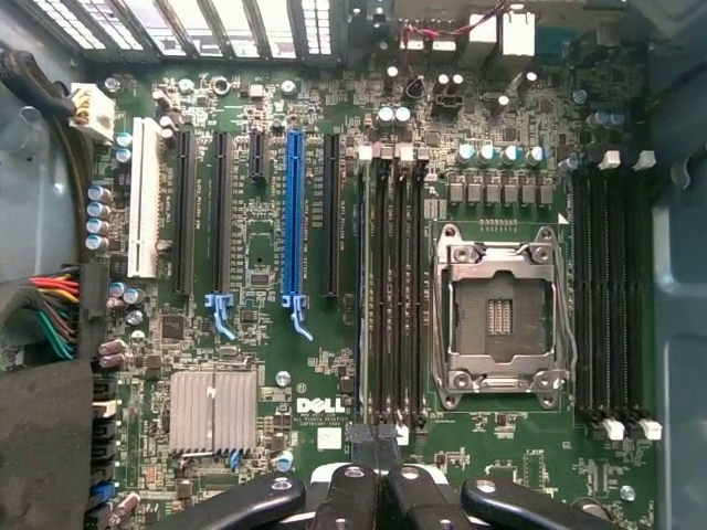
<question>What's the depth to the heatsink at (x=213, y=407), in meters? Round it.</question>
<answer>0.23</answer>
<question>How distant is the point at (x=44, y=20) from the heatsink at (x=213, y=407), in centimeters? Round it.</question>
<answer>21</answer>
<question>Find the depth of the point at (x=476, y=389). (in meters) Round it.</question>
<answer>0.24</answer>
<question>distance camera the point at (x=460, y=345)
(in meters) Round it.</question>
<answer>0.24</answer>
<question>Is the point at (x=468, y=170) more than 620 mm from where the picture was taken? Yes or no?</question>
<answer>No.</answer>
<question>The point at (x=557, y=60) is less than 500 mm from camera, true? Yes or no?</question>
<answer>Yes.</answer>
